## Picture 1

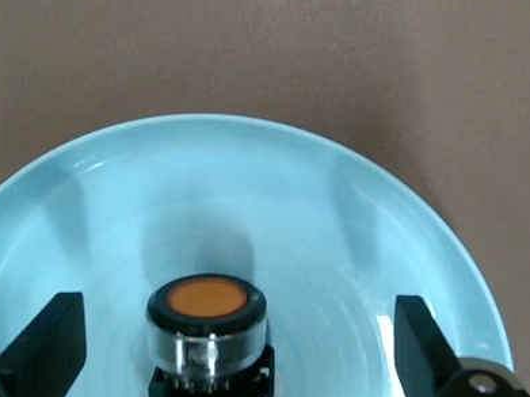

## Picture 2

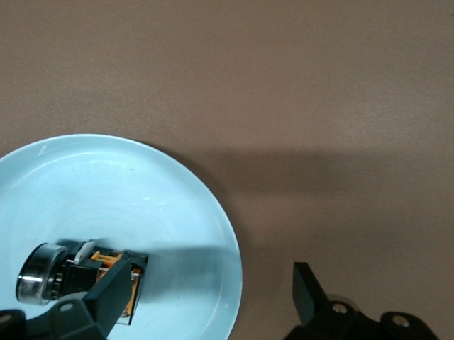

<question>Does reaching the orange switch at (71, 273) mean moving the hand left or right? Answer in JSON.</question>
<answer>{"estimate": "left"}</answer>
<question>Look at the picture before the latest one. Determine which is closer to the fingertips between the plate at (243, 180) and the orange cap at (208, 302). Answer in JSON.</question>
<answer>{"estimate": "orange cap"}</answer>
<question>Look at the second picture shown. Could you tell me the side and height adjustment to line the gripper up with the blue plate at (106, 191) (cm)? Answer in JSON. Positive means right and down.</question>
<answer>{"right_cm": -7.1, "down_cm": -4.8}</answer>
